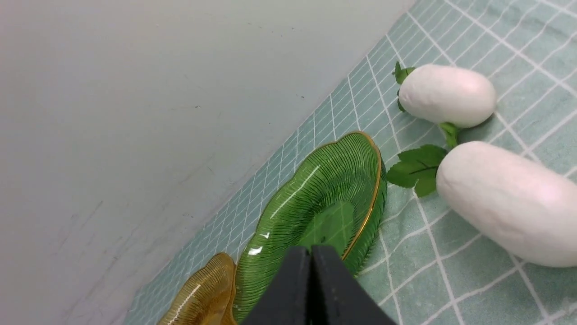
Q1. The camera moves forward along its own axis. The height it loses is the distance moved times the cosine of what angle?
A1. Approximately 72°.

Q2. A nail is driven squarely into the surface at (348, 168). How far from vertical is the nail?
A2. Approximately 24°.

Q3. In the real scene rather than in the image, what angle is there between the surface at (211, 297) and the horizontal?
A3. Approximately 41°.

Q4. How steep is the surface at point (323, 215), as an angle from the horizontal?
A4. Approximately 0°.

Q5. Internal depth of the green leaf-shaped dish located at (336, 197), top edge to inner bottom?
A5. Approximately 38 millimeters.

